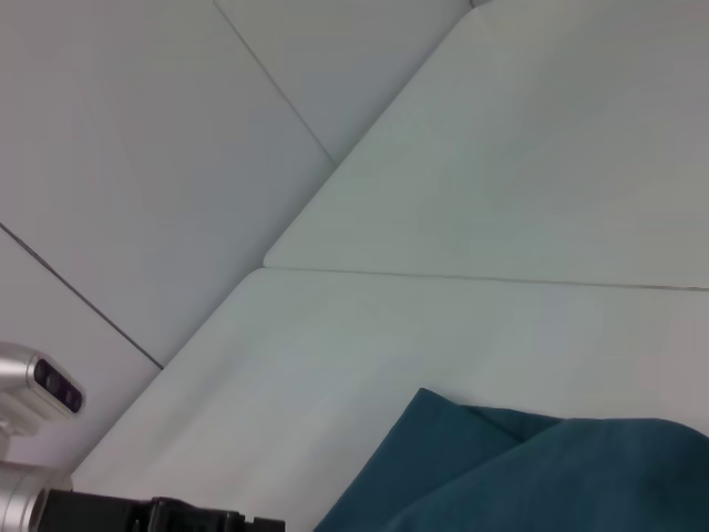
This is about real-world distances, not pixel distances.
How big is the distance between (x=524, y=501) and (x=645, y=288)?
0.185 m

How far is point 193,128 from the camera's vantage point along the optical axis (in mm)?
829

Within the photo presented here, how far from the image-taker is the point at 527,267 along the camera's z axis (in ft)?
1.805

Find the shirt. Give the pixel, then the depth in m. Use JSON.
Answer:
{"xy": [532, 477], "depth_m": 0.373}

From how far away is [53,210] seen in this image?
2.431ft

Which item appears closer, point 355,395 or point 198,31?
point 355,395

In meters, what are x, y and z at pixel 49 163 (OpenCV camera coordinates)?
(-0.336, -0.115, 0.732)

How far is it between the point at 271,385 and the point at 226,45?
0.445 m

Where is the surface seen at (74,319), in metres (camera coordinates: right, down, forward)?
(-0.325, 0.057, 0.769)

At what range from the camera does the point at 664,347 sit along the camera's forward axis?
41.6cm

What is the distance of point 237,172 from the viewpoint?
0.874 m

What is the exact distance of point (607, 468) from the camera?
36.6 centimetres

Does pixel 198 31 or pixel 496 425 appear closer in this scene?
pixel 496 425

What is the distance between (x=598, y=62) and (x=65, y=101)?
1.899ft

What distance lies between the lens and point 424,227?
0.695m

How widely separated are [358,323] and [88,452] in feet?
1.281

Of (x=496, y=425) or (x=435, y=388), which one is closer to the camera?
(x=496, y=425)

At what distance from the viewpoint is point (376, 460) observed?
1.574 ft
